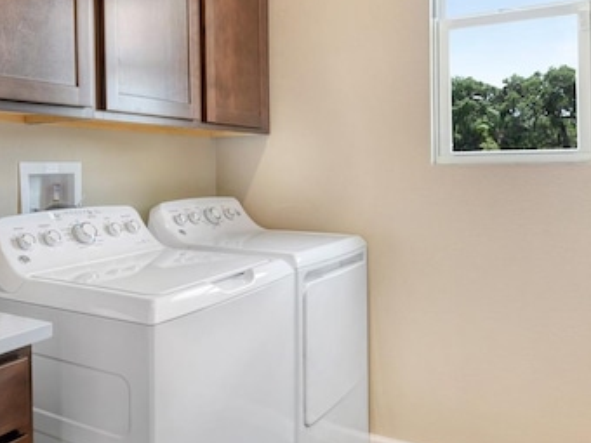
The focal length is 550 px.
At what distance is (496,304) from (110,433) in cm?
151

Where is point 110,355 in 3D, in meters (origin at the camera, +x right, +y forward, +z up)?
(-0.43, 1.27, -0.30)

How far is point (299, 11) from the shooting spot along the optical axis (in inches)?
94.9

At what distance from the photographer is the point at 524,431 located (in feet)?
7.27

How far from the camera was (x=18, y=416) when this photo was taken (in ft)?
3.48

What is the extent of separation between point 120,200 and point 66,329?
2.93 ft

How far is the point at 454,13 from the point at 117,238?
158cm

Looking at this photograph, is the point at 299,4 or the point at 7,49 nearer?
the point at 7,49

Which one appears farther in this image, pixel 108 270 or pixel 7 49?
pixel 108 270

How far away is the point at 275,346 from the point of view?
1.67 m

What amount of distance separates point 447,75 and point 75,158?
58.5 inches

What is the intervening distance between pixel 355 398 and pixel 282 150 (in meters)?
1.08

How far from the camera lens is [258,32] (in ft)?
7.75

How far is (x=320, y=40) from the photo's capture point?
2389 millimetres

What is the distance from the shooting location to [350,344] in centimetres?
221

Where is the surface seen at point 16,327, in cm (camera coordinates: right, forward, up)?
(-55, 106, -21)

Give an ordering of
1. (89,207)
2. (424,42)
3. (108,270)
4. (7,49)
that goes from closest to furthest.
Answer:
(7,49) → (108,270) → (89,207) → (424,42)

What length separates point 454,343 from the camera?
7.52 feet

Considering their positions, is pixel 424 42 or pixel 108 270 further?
pixel 424 42

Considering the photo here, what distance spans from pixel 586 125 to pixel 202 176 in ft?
5.19

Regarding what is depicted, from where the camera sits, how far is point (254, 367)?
1571 millimetres

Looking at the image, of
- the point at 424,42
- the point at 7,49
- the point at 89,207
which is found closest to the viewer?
the point at 7,49

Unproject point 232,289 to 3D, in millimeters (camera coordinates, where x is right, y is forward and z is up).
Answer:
(-171, 1475, -176)
